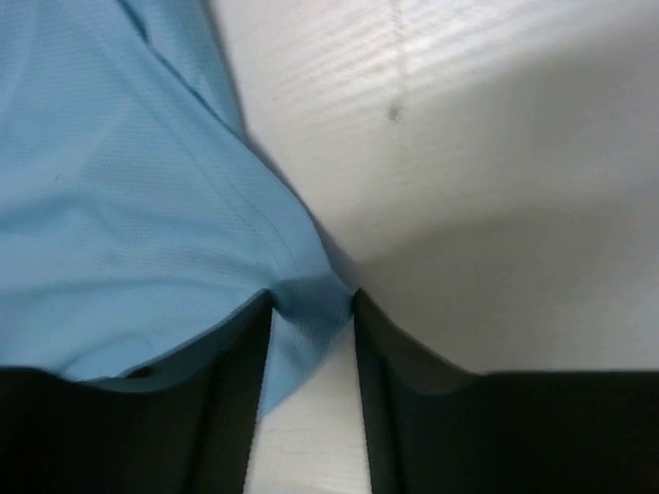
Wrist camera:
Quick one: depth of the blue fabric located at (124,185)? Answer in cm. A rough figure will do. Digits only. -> 15
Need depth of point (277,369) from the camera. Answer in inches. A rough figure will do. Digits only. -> 7
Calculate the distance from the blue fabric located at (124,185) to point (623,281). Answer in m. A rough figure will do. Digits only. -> 0.17
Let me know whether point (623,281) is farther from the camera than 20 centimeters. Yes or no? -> No
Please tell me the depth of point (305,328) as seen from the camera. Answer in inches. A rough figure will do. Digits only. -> 6
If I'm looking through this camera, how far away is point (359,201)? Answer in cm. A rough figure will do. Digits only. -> 13
